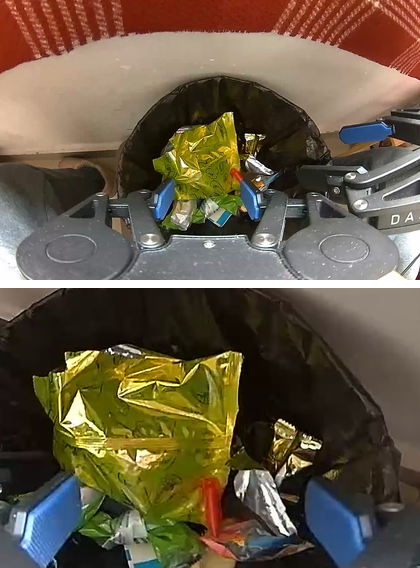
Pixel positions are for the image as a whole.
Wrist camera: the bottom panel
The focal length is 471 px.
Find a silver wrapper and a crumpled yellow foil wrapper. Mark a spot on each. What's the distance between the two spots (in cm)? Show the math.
Silver wrapper: pixel (263, 497), depth ≈ 34.8 cm
Crumpled yellow foil wrapper: pixel (140, 428), depth ≈ 33.9 cm
Difference across the image ≈ 10.7 cm
Depth difference = 34.8 − 33.9 = 0.9 cm
Total distance = √(difference across the image² + depth difference²) = √(10.7² + 0.9²) = 10.7 cm
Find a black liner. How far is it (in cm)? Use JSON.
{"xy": [303, 358], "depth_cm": 29.0}
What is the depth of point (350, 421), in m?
0.273
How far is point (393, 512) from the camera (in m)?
0.090
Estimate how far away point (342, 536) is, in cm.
10.0
